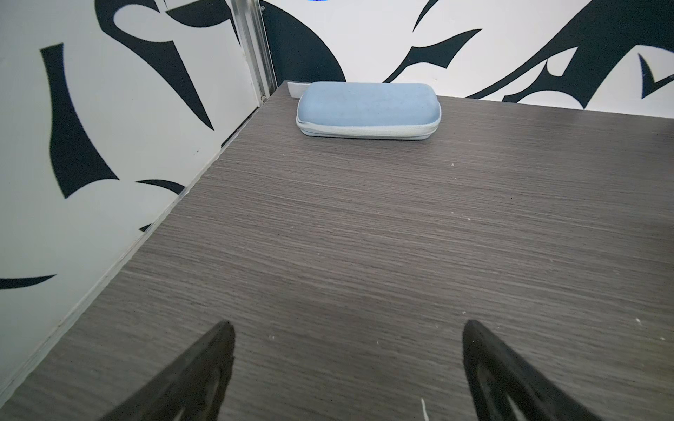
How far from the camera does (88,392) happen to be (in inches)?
5.68

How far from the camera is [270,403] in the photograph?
136 millimetres

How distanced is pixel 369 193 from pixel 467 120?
0.693 feet

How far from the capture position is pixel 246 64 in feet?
1.28

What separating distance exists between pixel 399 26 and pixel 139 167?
0.39 meters

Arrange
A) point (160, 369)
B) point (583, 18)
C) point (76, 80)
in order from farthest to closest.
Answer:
1. point (583, 18)
2. point (76, 80)
3. point (160, 369)

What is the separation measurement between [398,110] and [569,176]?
19.7 centimetres

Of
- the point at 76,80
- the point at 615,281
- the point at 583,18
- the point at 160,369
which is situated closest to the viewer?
the point at 160,369

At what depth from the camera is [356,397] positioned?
0.14 meters

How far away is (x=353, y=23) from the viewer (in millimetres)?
368

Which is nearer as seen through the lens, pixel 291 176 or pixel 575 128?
pixel 291 176

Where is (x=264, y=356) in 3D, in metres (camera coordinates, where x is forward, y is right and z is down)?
(0.151, -0.048, 0.091)

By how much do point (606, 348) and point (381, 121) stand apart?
0.828 ft

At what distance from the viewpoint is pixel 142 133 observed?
0.836 feet

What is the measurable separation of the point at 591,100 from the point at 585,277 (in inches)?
13.45

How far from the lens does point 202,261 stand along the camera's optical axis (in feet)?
0.66

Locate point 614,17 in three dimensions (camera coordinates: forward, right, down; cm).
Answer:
(30.6, 35.9, -23.0)

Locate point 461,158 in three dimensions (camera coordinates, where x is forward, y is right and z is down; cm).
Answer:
(27.7, 14.3, -5.2)

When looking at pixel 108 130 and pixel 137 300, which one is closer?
pixel 137 300

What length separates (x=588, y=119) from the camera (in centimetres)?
34.6

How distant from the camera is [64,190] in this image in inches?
7.84

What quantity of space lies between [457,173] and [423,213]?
7.3 centimetres
